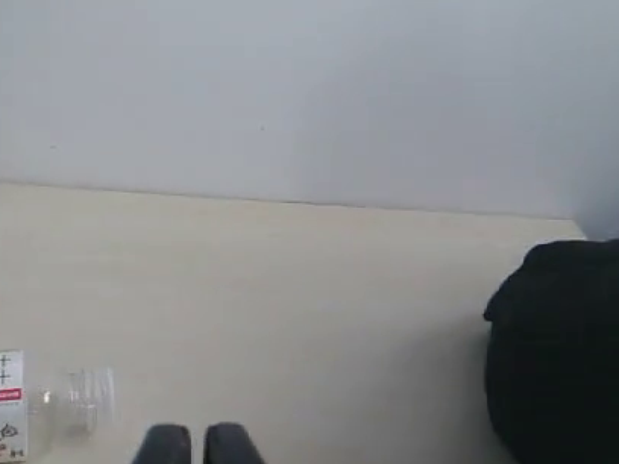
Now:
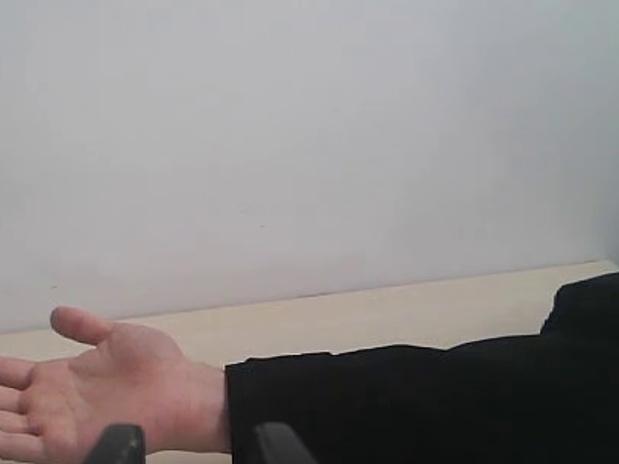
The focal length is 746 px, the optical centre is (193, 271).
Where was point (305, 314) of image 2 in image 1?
[287, 227]
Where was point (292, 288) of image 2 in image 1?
[280, 199]
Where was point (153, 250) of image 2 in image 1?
[158, 137]
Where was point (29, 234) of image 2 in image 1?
[41, 96]
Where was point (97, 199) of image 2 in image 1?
[113, 76]
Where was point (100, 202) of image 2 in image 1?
[116, 79]
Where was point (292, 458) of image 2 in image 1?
on the gripper
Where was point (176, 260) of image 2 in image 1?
[178, 150]
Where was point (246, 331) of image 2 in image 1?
[229, 232]
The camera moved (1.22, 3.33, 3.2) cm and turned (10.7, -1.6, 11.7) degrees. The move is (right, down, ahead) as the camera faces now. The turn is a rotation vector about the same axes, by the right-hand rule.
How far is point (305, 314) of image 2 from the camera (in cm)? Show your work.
In image 1: (287, 227)
Lens distortion: small
Without the rotation = (287, 227) rotated by (-10.7, 1.6, -11.7) degrees = (312, 345)
Parallax in y = 345 − 314 = 31 px
Pixels from centre = 345 − 271 = 74 px
Depth = (focal length × move down − pixels from centre × move ahead) ÷ parallax = (746 × 3.33 − 74 × 3.2) ÷ 31 = (2484.18 − 236.8) ÷ 31 = 2247.38 ÷ 31 = 72.5 cm
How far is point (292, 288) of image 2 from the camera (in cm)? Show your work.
In image 1: (280, 199)
Lens distortion: small
Without the rotation = (280, 199) rotated by (-10.7, 1.6, -11.7) degrees = (299, 319)
Parallax in y = 319 − 288 = 31 px
Pixels from centre = 319 − 271 = 48 px
Depth = (focal length × move down − pixels from centre × move ahead) ÷ parallax = (746 × 3.33 − 48 × 3.2) ÷ 31 = (2484.18 − 153.6) ÷ 31 = 2330.58 ÷ 31 = 75.2 cm
